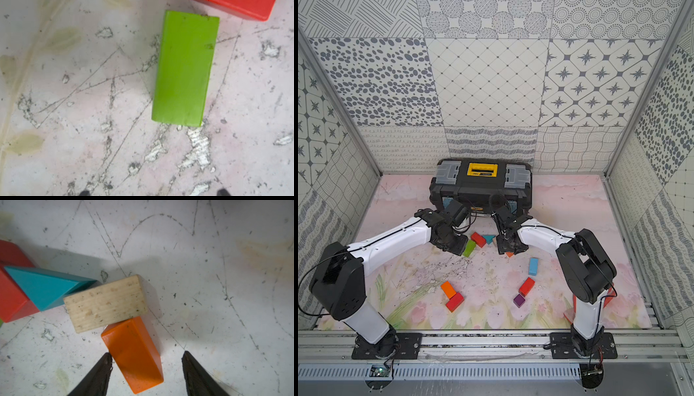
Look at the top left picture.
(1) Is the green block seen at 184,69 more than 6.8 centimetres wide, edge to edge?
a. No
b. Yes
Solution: a
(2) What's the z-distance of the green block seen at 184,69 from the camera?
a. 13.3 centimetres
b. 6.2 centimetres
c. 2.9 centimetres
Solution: a
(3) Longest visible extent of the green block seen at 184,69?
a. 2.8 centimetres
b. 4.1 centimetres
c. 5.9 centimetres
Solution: c
